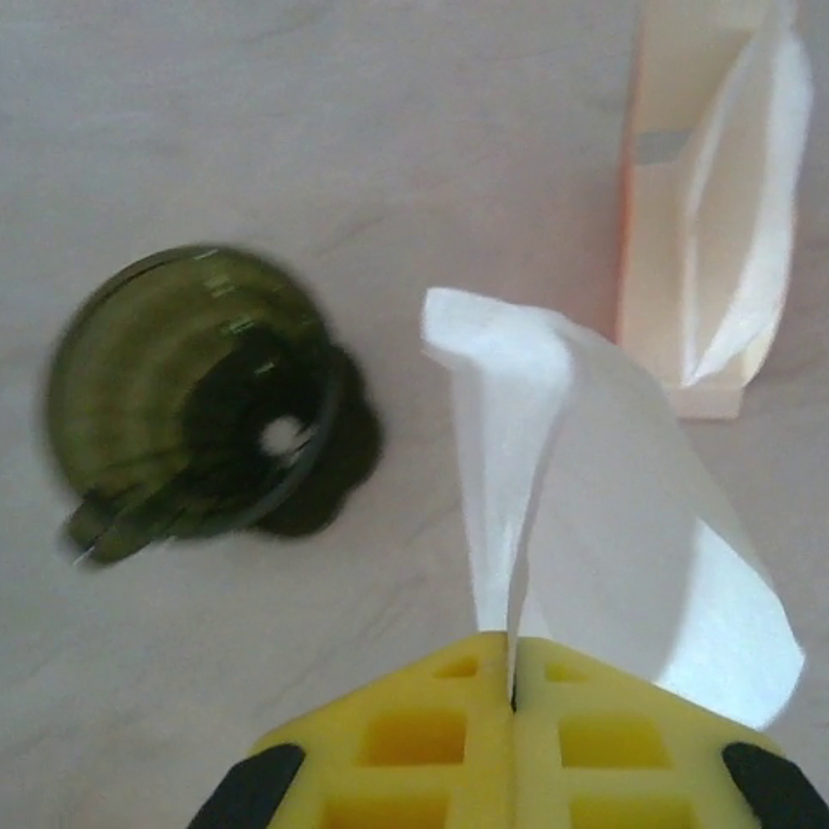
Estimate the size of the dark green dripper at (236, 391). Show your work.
Real size ≈ 12.4 cm
Edge pixels: (47, 419), (360, 374)
Size in the image = √((360 − 47)² + (419 − 374)²) = 316 px
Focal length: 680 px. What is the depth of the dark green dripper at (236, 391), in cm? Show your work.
Distance from the camera = focal length × real size ÷ size in the image = 680 × 12.4 ÷ 316 = 26.7 cm
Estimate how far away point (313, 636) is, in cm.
28.8
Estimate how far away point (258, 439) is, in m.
0.304
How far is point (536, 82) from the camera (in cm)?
34.5
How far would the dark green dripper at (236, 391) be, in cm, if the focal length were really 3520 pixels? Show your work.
Distance from the camera = focal length × real size ÷ size in the image = 3520 × 12.4 ÷ 316 = 138.1 cm
